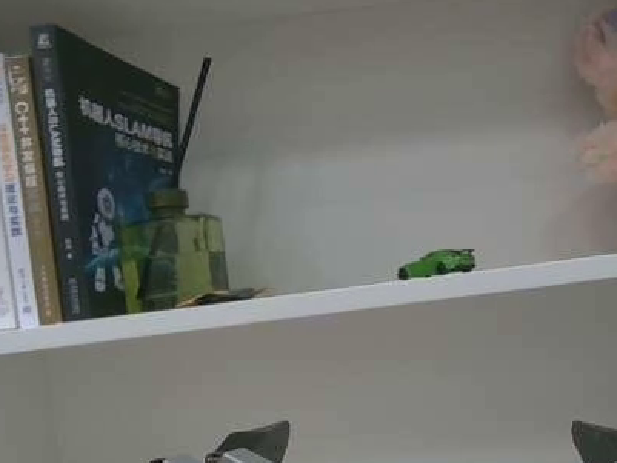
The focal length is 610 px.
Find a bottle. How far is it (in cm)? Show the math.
Location: (174, 263)
Edges: (122, 254), (221, 243)
Size in pixels = sqrt((221 - 122)^2 + (254 - 243)^2) = 100 px
Real size ≈ 9.5 cm
Distance = focal length * real size / size in pixels = 610 * 9.5 / 100 = 58.0 cm
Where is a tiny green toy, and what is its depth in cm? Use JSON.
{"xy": [440, 262], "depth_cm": 55.1}
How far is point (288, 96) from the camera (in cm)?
70.2
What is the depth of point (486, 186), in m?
0.701
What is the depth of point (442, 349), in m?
0.707
